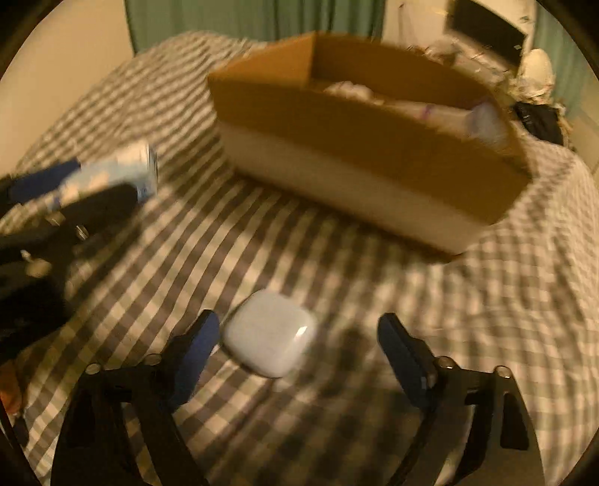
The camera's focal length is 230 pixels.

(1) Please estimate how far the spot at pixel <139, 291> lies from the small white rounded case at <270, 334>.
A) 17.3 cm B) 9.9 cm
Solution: B)
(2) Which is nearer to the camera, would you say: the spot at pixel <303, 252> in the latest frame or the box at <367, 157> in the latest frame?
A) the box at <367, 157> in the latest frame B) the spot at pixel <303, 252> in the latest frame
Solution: A)
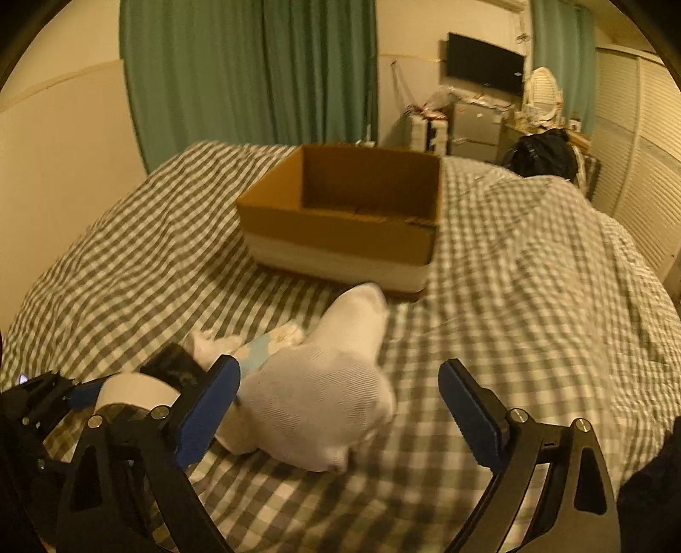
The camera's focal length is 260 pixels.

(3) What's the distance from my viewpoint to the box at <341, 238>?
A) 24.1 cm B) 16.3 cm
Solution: A)
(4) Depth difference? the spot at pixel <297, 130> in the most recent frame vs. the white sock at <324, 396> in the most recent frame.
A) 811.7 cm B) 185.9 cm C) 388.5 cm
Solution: B)
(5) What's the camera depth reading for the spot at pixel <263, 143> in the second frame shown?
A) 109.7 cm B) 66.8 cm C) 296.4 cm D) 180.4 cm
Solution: D)
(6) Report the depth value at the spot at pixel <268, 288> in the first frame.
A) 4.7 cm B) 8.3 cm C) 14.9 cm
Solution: C)
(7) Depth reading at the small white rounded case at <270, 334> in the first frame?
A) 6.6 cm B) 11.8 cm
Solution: B)
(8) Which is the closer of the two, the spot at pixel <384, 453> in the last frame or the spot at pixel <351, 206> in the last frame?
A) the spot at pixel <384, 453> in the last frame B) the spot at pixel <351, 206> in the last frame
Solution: A)
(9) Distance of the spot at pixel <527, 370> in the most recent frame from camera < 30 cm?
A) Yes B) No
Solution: A)
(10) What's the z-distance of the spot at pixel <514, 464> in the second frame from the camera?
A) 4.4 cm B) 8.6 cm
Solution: A)
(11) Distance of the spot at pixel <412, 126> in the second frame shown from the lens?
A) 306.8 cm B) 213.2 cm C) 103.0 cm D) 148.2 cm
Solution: D)
